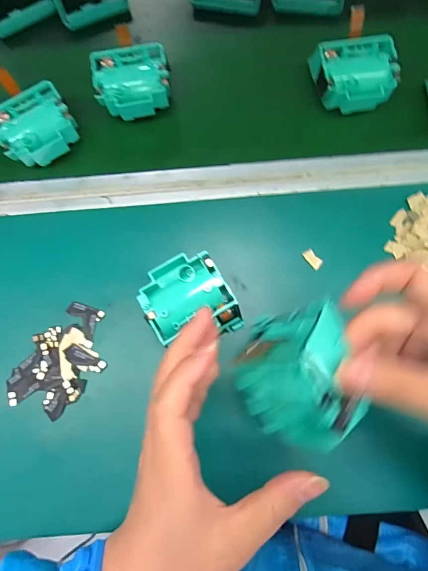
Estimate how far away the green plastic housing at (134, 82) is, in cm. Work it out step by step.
Endpoints: (91, 81), (169, 81)
True span ≈ 8.0 cm
Span in pixels = 169 − 91 = 78 px
Focal length ≈ 360 px
Depth = focal length × true span / span in pixels = 360 × 8.0 / 78 = 36.9 cm
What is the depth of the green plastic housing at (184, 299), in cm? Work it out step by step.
Endpoints: (181, 253), (221, 334)
True span ≈ 8.1 cm
Span in pixels = √((221 − 181)² + (334 − 253)²) = 90 px
Depth = focal length × true span / span in pixels = 360 × 8.1 / 90 = 32.4 cm
